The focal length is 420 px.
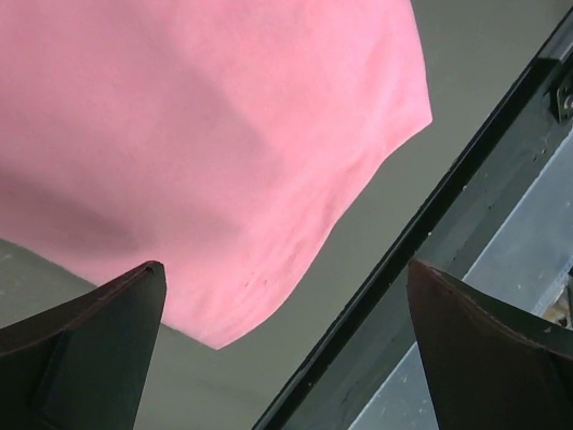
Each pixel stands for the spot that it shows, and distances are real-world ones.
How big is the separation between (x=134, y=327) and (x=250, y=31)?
12.4 cm

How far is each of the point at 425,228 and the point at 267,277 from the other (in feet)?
0.687

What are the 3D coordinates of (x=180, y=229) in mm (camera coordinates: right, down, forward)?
(-48, 7, 188)

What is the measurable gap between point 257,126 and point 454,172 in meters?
0.248

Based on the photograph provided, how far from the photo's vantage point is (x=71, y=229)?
16.4cm

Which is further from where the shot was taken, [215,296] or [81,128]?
[215,296]

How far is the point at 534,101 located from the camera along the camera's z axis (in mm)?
396

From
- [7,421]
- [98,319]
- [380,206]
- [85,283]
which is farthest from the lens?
[380,206]

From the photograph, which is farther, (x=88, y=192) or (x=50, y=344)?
(x=88, y=192)

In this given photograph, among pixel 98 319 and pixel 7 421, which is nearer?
pixel 7 421

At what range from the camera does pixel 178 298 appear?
0.652 ft

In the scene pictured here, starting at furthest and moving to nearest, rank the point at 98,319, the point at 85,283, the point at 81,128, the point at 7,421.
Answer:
the point at 85,283, the point at 81,128, the point at 98,319, the point at 7,421

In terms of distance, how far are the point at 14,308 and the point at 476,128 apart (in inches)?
13.71

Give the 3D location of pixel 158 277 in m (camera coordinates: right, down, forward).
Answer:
(-0.043, 0.021, 0.141)

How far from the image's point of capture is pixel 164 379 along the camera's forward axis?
0.845 feet

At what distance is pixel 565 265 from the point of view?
0.718m

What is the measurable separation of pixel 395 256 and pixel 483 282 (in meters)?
0.211

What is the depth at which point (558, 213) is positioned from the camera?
0.576 metres

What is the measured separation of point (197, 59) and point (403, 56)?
0.120m

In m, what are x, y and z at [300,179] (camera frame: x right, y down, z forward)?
(0.007, -0.019, 0.223)

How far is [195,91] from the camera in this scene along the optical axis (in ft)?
0.550

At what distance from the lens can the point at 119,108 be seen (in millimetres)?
156

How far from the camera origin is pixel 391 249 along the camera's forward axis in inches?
14.12
